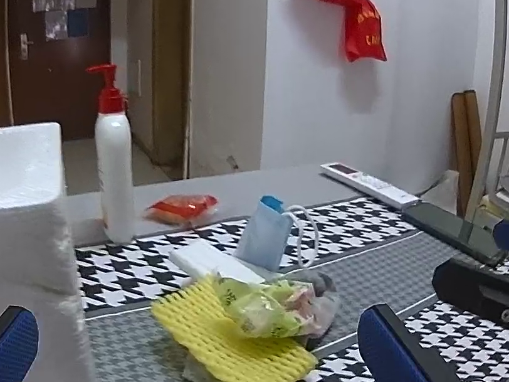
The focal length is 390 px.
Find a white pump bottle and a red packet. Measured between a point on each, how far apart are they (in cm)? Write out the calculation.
White pump bottle: pixel (115, 179), depth ≈ 40.5 cm
Red packet: pixel (182, 206), depth ≈ 48.2 cm
Gap in the image plane ≈ 7.6 cm
Depth gap = 48.2 - 40.5 = 7.7 cm
Distance = √(gap in the image plane² + depth gap²) = √(7.6² + 7.7²) = 10.8 cm
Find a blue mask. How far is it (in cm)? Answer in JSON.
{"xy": [262, 238], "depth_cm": 34.8}
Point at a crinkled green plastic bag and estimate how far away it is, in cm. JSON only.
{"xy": [260, 310], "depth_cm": 23.8}
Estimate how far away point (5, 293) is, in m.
0.156
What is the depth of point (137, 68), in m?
3.296
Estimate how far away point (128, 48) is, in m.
3.585
